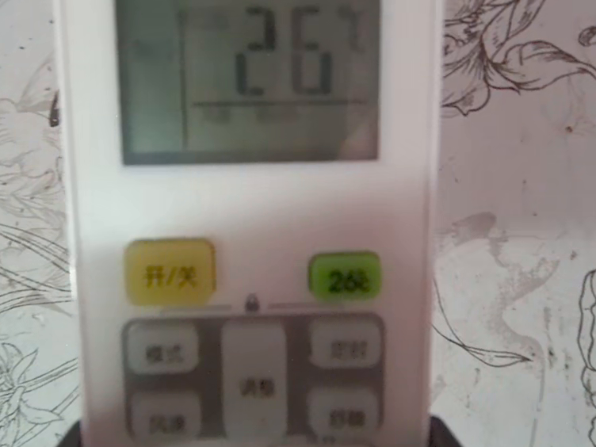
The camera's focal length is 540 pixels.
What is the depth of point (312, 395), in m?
0.080
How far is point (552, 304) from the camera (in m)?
0.194
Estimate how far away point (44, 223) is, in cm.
23.7
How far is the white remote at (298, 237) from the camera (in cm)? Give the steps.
True span ~ 5.3 cm
Edges: (67, 237), (433, 237)
Span in the image = 433 - 67 = 366 px
Depth = focal length * true span / span in the image = 540 * 5.3 / 366 = 7.8 cm
